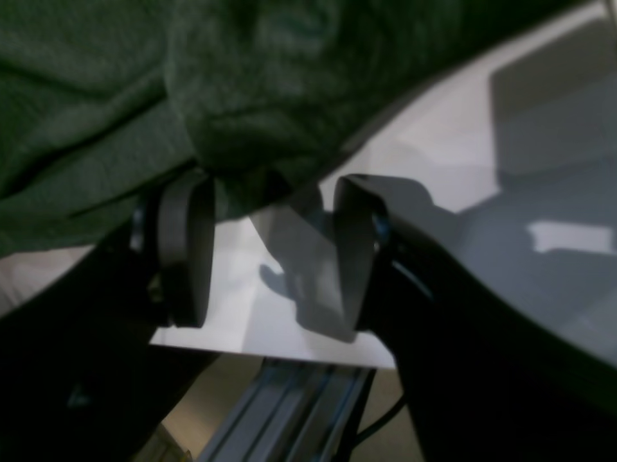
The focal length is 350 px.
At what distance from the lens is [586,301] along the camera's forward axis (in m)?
0.103

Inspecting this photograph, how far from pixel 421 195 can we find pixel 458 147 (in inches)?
0.60

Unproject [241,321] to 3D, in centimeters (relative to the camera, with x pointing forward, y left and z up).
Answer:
(17.5, 3.4, -4.6)

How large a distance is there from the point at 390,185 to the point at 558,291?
55 mm

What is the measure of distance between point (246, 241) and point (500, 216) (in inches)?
3.51

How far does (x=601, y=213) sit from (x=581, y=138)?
1.9 centimetres

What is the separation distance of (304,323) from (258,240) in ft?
0.144

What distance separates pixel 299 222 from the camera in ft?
0.403

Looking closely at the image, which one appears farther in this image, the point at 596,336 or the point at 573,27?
the point at 596,336

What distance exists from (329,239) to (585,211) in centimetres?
6.7

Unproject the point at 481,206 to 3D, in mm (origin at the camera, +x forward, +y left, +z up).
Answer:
(102, -47, 7)

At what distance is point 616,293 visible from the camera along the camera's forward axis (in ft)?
0.326

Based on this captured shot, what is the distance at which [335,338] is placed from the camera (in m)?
0.152

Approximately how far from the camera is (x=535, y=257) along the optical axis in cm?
10.3

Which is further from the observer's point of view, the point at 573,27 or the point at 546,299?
the point at 546,299

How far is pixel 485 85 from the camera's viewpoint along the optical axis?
8.7 cm

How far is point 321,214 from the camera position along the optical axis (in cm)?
11.6

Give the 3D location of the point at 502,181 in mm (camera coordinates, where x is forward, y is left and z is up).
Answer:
(97, -49, 13)

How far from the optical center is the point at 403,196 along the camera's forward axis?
10.1cm

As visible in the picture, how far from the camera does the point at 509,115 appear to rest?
0.294ft

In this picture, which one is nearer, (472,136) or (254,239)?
(472,136)
